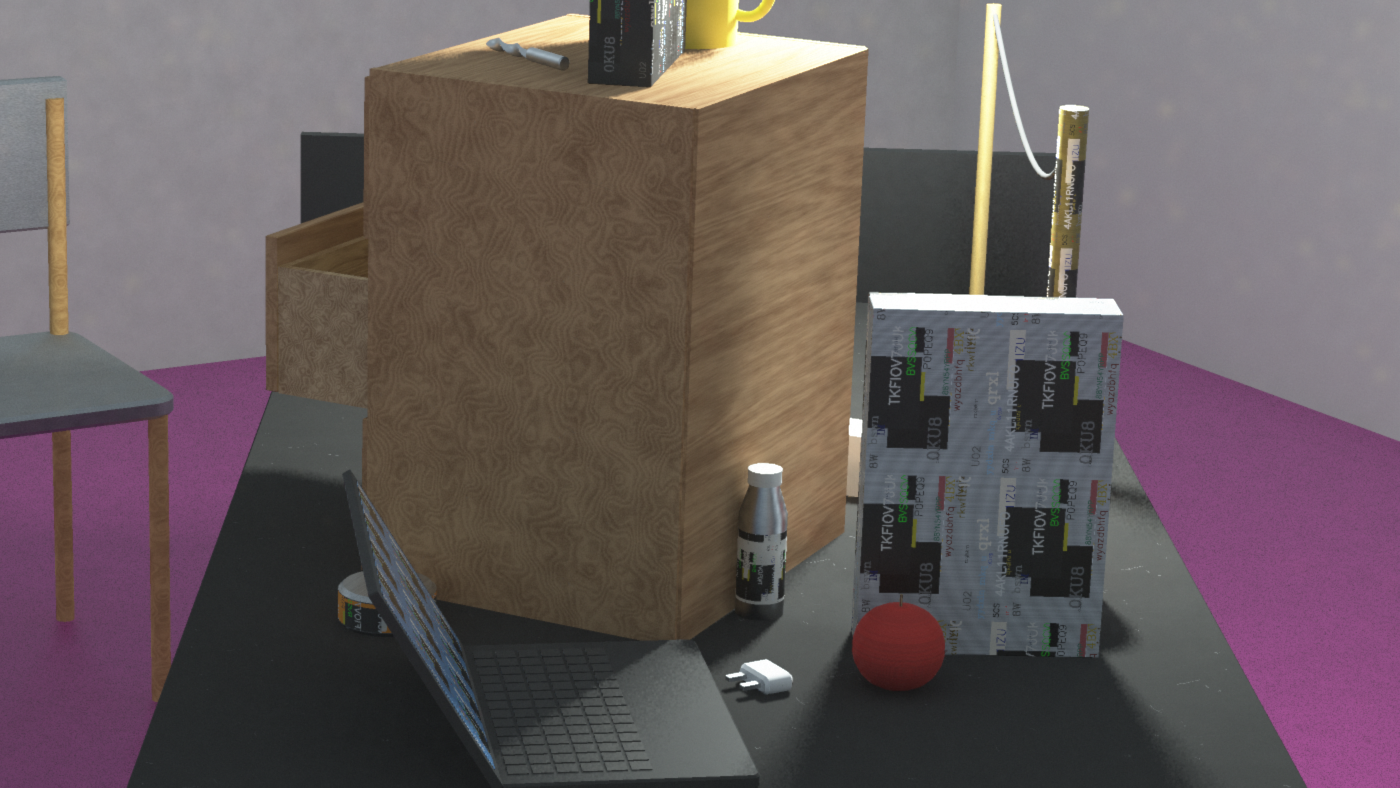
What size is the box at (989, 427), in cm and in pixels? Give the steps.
Real span ≈ 31.2 cm
Edge pixels: (978, 654), (996, 296)
Span in the image = √((996 − 978)² + (654 − 296)²) = 358 px
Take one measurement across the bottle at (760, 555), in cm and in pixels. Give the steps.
Real span ≈ 14.1 cm
Edge pixels: (758, 620), (765, 464)
Span in the image = √((765 − 758)² + (620 − 464)²) = 156 px
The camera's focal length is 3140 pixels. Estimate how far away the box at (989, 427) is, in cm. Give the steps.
Depth = focal length × real span ÷ span in the image = 3140 × 31.2 ÷ 358 = 273.7 cm
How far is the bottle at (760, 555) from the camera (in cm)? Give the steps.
Depth = focal length × real span ÷ span in the image = 3140 × 14.1 ÷ 156 = 283.8 cm
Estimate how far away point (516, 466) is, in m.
2.718
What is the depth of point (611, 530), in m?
2.692
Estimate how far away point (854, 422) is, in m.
3.143
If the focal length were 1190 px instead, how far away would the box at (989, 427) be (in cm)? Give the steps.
Depth = focal length × real span ÷ span in the image = 1190 × 31.2 ÷ 358 = 103.7 cm
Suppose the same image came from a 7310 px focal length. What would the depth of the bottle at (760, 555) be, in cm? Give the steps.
Depth = focal length × real span ÷ span in the image = 7310 × 14.1 ÷ 156 = 660.7 cm
